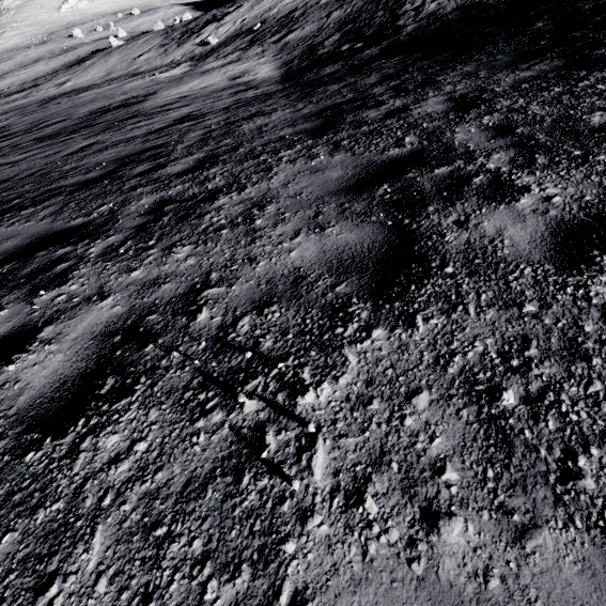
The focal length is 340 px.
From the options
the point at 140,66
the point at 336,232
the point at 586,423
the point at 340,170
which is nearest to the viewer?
the point at 586,423

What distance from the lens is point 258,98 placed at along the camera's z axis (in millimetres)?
10947

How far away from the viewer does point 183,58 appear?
90.8ft

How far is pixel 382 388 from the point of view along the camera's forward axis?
171 centimetres

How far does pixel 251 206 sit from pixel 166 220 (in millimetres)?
1005

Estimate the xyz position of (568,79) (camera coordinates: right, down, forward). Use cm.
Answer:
(380, -322, 497)

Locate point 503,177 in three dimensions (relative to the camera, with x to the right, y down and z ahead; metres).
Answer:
(1.78, -1.12, 3.09)

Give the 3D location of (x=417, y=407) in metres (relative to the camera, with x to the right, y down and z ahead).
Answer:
(0.52, 0.48, 1.60)

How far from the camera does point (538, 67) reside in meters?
5.84

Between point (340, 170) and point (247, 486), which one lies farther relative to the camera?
point (340, 170)

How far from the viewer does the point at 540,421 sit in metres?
1.47

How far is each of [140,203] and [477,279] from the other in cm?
407

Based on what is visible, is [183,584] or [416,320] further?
[416,320]

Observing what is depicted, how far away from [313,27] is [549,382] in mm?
25204

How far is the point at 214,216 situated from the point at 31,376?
7.13 feet

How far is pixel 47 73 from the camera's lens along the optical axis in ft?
135

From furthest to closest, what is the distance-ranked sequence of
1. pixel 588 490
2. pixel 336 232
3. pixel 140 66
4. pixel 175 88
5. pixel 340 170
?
pixel 140 66 → pixel 175 88 → pixel 340 170 → pixel 336 232 → pixel 588 490

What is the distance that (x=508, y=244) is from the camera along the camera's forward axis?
237 centimetres

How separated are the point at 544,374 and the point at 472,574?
0.91 meters

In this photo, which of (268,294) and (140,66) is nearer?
(268,294)

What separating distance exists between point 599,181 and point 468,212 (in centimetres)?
103

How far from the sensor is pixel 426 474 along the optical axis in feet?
4.56

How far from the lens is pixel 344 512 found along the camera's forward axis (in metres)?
1.33
